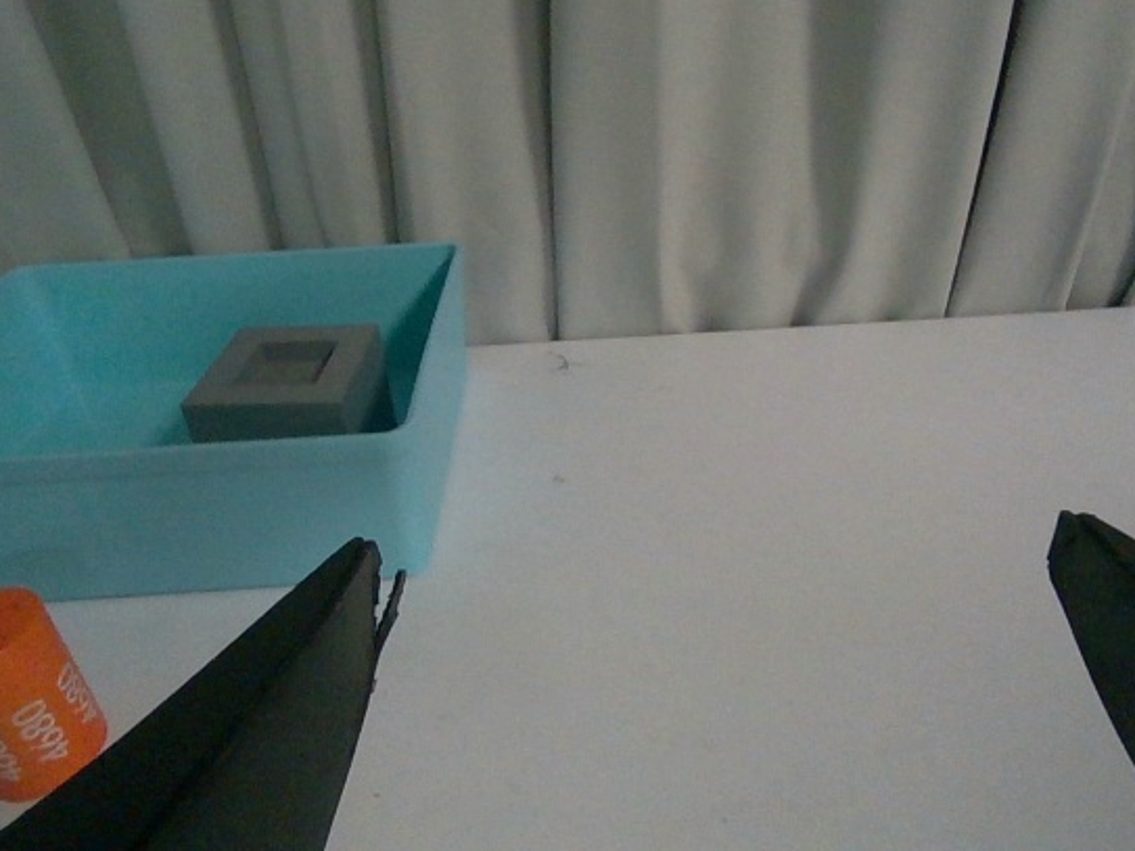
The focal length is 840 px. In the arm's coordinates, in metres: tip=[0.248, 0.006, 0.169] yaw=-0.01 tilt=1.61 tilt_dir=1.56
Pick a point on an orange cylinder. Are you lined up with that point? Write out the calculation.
Orange cylinder: pixel (19, 695)
Spot straight below the gripper: below the image
Offset right in the image ~ -0.253 m
Offset up in the image ~ 0.150 m
Image right, in the arm's axes = (cos(yaw), sin(yaw)) = (cos(-0.01), sin(-0.01)) = (1.000, -0.010)
Image up, in the arm's axes = (-sin(yaw), cos(yaw)) = (0.010, 1.000)
Move = offset right * image right + offset up * image up = -0.253 * (1.000, -0.010) + 0.150 * (0.010, 1.000) = (-0.252, 0.153) m
Target = tip + move = (0.248, 0.006) + (-0.252, 0.153) = (-0.004, 0.159) m
Distance to move = sqrt((-0.252)**2 + 0.153**2) = 0.295 m
Lined up (within 0.02 m)? 0.295 >= 0.02, so no
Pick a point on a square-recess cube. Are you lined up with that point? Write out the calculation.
Square-recess cube: pixel (285, 381)
Spot straight below the gripper: below the image
Offset right in the image ~ -0.205 m
Offset up in the image ~ 0.343 m
Image right, in the arm's axes = (cos(yaw), sin(yaw)) = (cos(-0.01), sin(-0.01)) = (1.000, -0.010)
Image up, in the arm's axes = (-sin(yaw), cos(yaw)) = (0.010, 1.000)
Move = offset right * image right + offset up * image up = -0.205 * (1.000, -0.010) + 0.343 * (0.010, 1.000) = (-0.202, 0.345) m
Target = tip + move = (0.248, 0.006) + (-0.202, 0.345) = (0.046, 0.351) m
Distance to move = sqrt((-0.202)**2 + 0.345**2) = 0.400 m
Lined up (within 0.02 m)? 0.400 >= 0.02, so no
